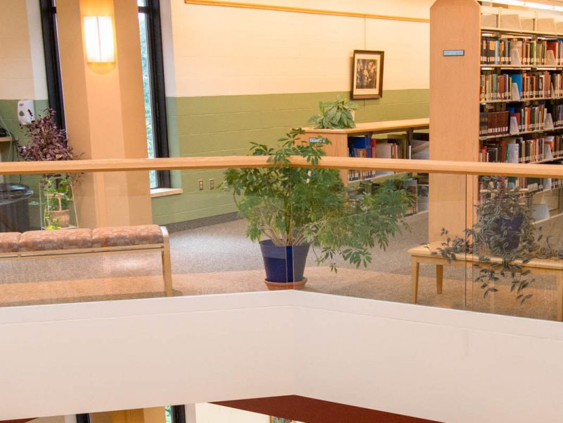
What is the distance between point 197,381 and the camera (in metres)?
5.22

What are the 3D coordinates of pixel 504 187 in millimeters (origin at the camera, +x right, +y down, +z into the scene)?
(1177, -125, 4349)

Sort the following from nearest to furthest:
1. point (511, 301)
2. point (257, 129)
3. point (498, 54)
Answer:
point (511, 301) → point (498, 54) → point (257, 129)

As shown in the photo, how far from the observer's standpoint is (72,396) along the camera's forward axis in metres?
5.23

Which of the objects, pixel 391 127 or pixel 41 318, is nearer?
pixel 41 318

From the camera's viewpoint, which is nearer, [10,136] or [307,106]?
[10,136]

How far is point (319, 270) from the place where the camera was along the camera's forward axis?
16.5ft

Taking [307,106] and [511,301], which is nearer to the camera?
[511,301]

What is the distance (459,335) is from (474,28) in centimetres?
280

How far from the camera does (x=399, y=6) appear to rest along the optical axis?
1051 cm

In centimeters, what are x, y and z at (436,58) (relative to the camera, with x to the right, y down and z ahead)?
(123, -122, 658)

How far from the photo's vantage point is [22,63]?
7.64 meters

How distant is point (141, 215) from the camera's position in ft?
16.3

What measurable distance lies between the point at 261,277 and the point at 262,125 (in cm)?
399

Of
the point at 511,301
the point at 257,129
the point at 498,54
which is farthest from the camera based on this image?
the point at 257,129

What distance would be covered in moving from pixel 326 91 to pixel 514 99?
2.72 metres

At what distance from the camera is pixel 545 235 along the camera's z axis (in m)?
4.23

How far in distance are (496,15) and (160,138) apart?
3.34 meters

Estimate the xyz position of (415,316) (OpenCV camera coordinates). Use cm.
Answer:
(75, 59, 467)

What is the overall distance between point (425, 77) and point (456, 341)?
7.26m

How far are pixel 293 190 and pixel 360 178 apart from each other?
41 centimetres

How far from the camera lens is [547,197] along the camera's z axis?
4222 millimetres

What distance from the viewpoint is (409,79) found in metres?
11.0
